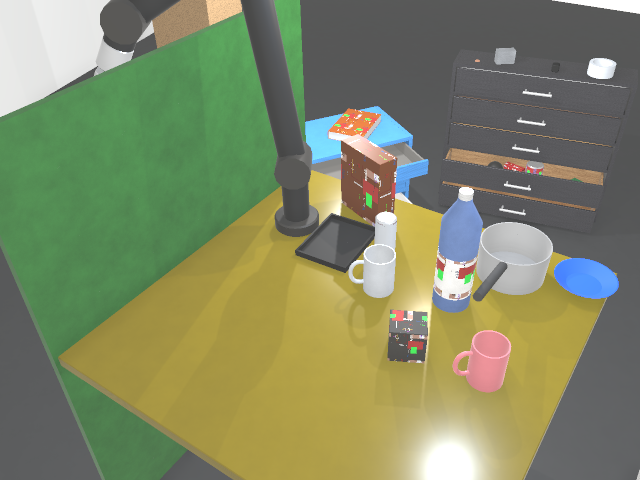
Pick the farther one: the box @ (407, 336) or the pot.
pot
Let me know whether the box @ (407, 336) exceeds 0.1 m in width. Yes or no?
No.
